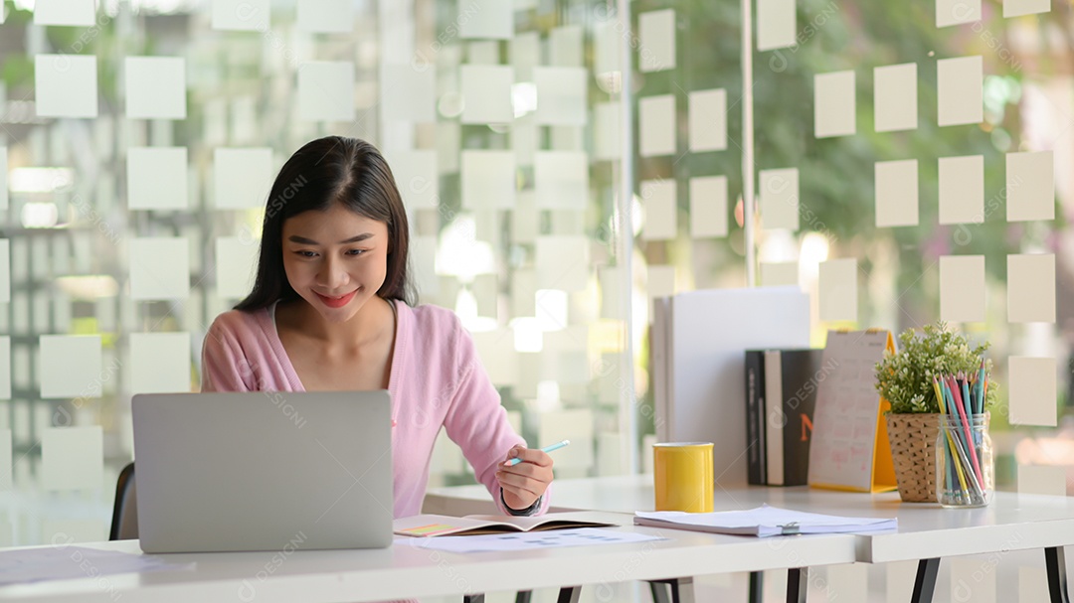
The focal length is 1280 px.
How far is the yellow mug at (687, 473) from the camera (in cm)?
188.0
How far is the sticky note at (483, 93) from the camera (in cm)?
367.0
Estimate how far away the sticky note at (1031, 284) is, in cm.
268.0
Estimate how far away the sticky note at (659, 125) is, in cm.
377.3
